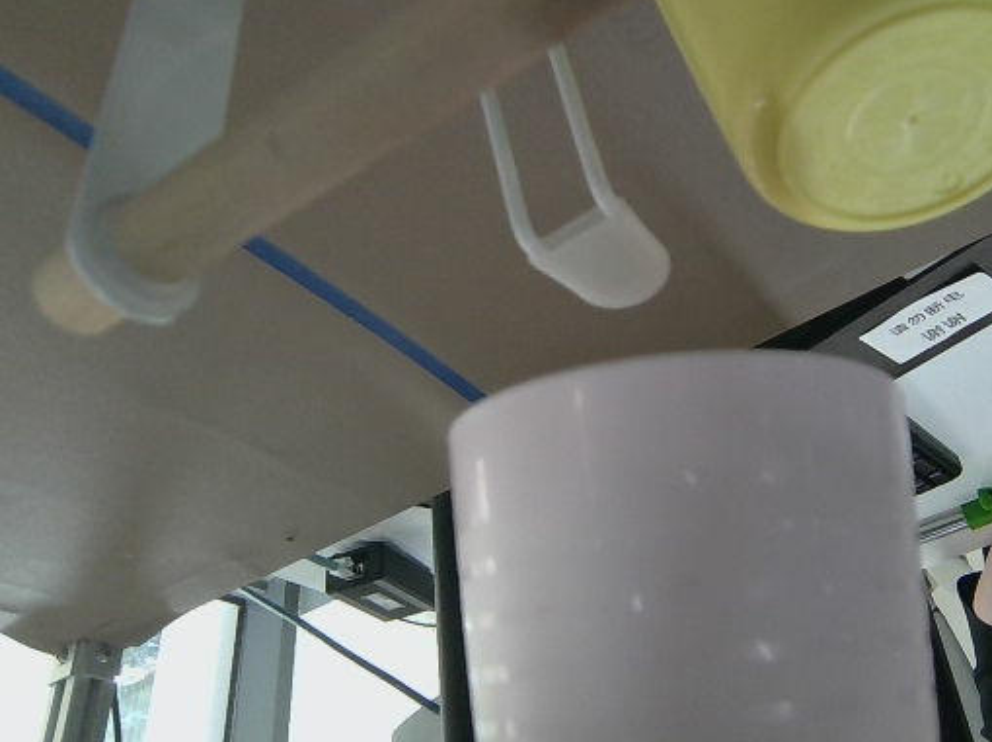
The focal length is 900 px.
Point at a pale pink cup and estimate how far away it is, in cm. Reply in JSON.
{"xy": [683, 579], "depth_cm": 9.3}
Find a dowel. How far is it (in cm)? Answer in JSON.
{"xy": [451, 51], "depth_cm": 10.5}
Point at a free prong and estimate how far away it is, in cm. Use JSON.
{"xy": [583, 248], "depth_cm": 15.9}
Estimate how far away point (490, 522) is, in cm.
10.4
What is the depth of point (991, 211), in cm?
41.5
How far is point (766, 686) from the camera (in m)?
0.092
